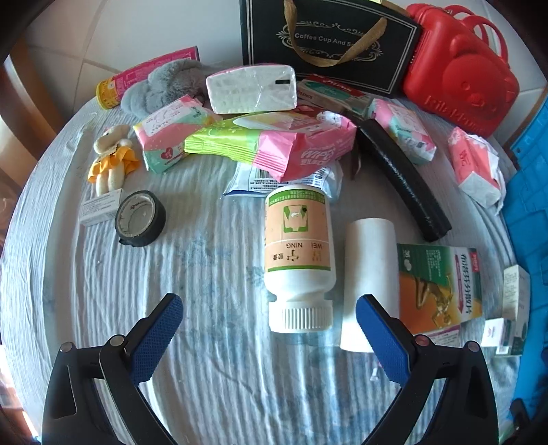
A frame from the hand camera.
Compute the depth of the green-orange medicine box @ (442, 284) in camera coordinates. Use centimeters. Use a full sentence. The z-distance from the camera to the green-orange medicine box @ (442, 284) is 15.5cm.
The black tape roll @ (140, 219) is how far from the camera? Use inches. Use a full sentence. Measured from the camera, the black tape roll @ (140, 219) is 7.5in away.
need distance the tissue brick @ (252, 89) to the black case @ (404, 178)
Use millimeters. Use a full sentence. As the crow flies, the tissue brick @ (252, 89) to the black case @ (404, 178) is 182mm.
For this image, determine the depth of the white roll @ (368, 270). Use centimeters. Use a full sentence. From where the picture was taken, the white roll @ (368, 270) is about 14.2cm away.
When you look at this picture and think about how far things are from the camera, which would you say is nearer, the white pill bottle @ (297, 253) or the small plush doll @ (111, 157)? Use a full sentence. Between the small plush doll @ (111, 157) and the white pill bottle @ (297, 253), the nearer to the camera turns out to be the white pill bottle.
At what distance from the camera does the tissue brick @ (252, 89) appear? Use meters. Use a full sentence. Relative to the camera, the tissue brick @ (252, 89) sits at a depth of 0.180m.
